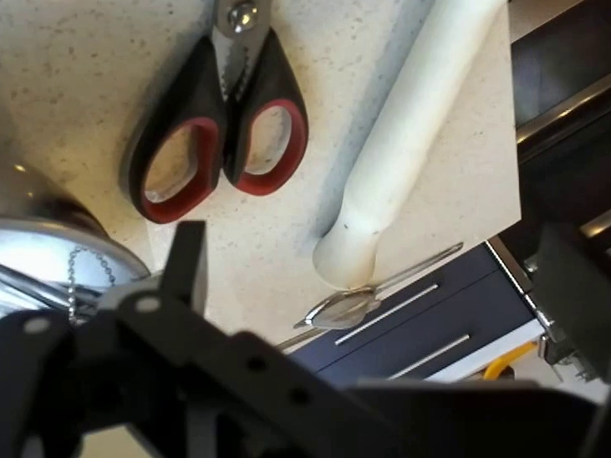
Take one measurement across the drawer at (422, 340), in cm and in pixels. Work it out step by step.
Actual size ≈ 14.9 cm
Opposite edges: (410, 318), (438, 369)
Size in the image = √((438 − 410)² + (369 − 318)²) = 58 px
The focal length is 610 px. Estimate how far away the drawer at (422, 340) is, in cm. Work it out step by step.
Distance from the camera = focal length × actual size / size in the image = 610 × 14.9 / 58 = 156.7 cm
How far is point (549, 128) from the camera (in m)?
1.717
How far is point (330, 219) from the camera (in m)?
0.432
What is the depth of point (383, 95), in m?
0.330
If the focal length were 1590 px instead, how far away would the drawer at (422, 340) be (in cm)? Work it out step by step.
Distance from the camera = focal length × actual size / size in the image = 1590 × 14.9 / 58 = 408.5 cm
